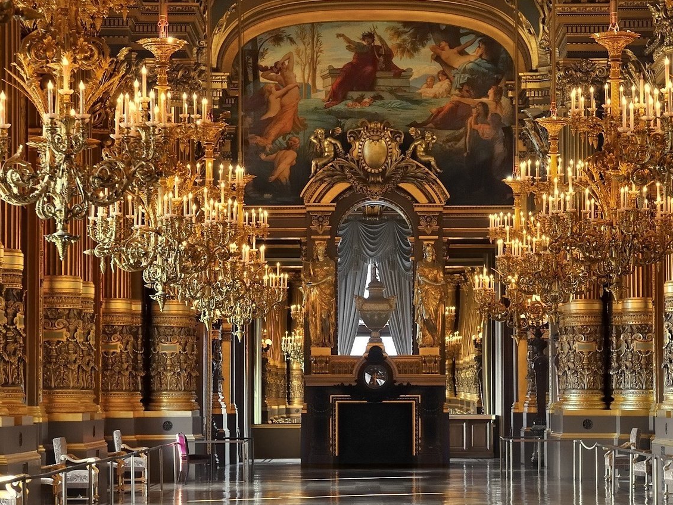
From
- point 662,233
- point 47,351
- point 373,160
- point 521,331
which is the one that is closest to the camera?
point 662,233

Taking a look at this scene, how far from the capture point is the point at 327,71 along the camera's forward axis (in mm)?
36917

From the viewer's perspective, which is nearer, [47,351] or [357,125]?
[47,351]

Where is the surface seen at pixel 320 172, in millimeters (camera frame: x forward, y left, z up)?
(36410, 420, 2059)

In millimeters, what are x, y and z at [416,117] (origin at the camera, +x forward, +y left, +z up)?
(37297, -2098, 3558)

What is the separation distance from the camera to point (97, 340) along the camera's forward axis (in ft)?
80.2

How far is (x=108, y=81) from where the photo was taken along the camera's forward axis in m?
12.0

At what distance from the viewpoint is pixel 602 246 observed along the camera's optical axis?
16.4 m

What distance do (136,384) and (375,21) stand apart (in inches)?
518

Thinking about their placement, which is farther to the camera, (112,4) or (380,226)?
(380,226)

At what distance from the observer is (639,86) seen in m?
14.3

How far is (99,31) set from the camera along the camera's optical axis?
2383 centimetres

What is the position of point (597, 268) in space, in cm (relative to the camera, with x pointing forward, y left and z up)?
(1685, -312, -19)

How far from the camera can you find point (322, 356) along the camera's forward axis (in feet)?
119

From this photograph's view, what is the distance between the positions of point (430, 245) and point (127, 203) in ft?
59.5

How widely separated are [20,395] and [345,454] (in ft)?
63.9

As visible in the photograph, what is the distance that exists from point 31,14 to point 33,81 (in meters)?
3.62

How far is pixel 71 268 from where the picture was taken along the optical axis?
22462mm

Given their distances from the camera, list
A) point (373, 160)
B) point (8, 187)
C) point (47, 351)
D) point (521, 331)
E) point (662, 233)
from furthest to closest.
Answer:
point (373, 160) → point (521, 331) → point (47, 351) → point (662, 233) → point (8, 187)

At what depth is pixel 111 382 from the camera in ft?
84.1

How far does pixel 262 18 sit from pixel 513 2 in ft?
19.6

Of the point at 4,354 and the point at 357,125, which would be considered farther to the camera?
the point at 357,125

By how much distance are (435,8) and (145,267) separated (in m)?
18.2
